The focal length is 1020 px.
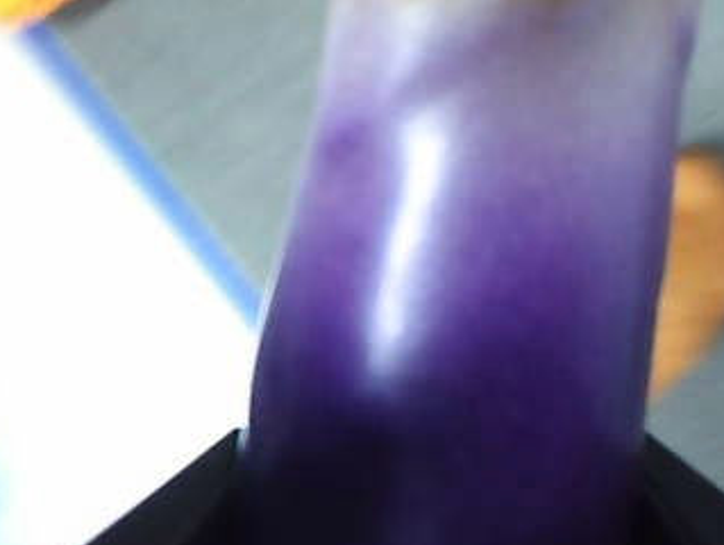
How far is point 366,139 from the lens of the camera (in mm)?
86

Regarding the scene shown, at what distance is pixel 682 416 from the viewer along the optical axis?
1.074 feet

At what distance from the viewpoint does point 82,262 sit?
339mm

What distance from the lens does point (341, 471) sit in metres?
0.09

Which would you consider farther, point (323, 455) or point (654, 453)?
point (654, 453)

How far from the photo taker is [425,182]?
0.08m

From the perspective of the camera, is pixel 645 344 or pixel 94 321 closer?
pixel 645 344

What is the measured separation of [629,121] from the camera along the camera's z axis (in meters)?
0.09

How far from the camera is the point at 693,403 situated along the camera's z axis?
32.7 centimetres

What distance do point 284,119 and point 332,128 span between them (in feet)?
0.80

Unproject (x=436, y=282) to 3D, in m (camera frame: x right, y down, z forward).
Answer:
(0.006, 0.001, 0.083)

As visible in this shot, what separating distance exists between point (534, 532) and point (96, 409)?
27.9 cm

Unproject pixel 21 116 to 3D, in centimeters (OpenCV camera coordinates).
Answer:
(-10.9, -5.0, 33.6)

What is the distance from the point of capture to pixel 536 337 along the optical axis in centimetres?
8.4

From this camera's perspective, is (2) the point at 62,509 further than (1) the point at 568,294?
Yes

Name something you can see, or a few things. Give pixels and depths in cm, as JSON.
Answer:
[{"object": "sweet potato", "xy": [709, 262], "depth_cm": 29.2}, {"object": "eggplant", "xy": [455, 262], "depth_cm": 8.3}]

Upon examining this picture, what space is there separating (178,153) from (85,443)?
10.0 cm
